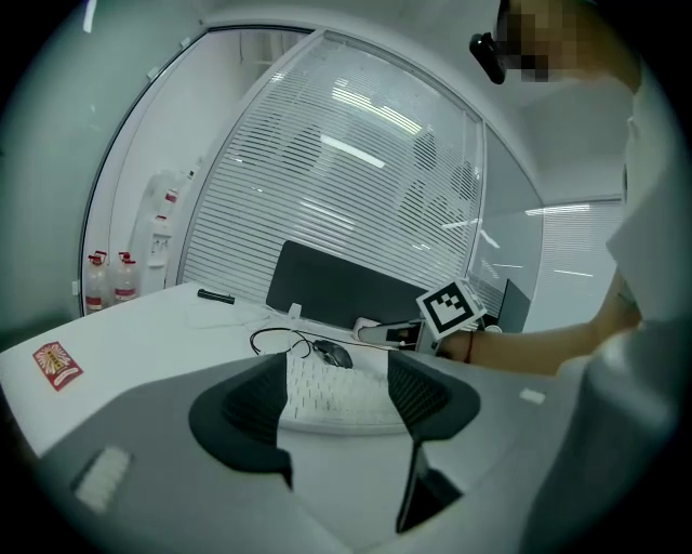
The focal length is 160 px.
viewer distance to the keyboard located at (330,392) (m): 0.242
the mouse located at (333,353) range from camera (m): 0.373
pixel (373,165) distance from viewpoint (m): 0.602
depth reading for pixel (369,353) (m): 0.492
